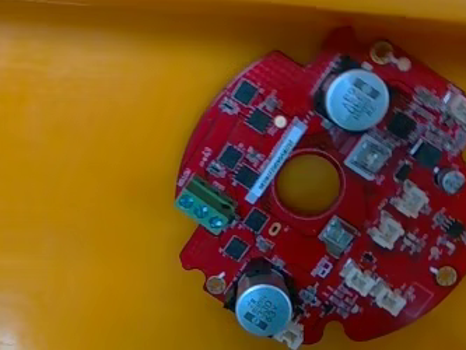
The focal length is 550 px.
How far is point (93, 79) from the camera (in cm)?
15.8
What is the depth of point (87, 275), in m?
0.178
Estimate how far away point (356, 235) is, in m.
0.163
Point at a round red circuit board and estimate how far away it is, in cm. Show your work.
Location: (385, 168)
Opposite edges: (223, 304), (447, 79)
Size in the image = √((447 - 223)² + (304 - 79)²) = 317 px
True size ≈ 9.1 cm
Distance = focal length · true size / size in the image = 550 · 9.1 / 317 = 15.8 cm
